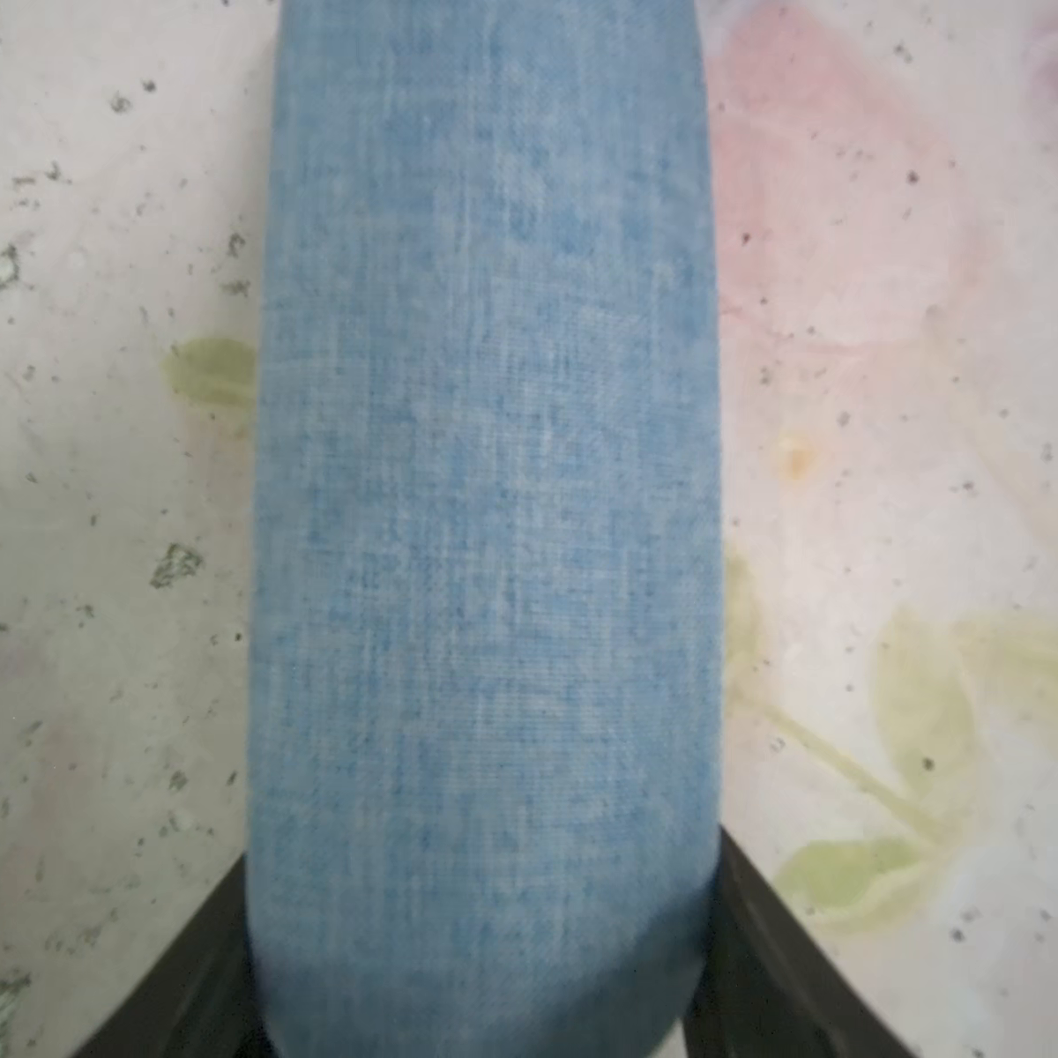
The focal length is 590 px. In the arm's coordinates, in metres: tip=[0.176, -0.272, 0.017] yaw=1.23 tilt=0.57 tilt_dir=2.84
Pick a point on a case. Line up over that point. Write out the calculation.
Case: pixel (482, 457)
Spot straight below the gripper: (486, 852)
Offset right in the picture ≈ 0.000 m
Offset up in the picture ≈ 0.054 m
Picture right, in the arm's axes = (cos(yaw), sin(yaw)) = (cos(1.23), sin(1.23)) = (0.334, 0.942)
Picture up, in the arm's axes = (-sin(yaw), cos(yaw)) = (-0.942, 0.334)
Move = offset right × picture right + offset up × picture up = 0.000 × (0.334, 0.942) + 0.054 × (-0.942, 0.334) = (-0.051, 0.018) m
Target = tip + move = (0.176, -0.272) + (-0.051, 0.018) = (0.125, -0.254) m
Length of the move = √((-0.051)² + 0.018²) = 0.054 m
Lined up before moving (within 0.02 m)? 0.054 ≥ 0.02, so no
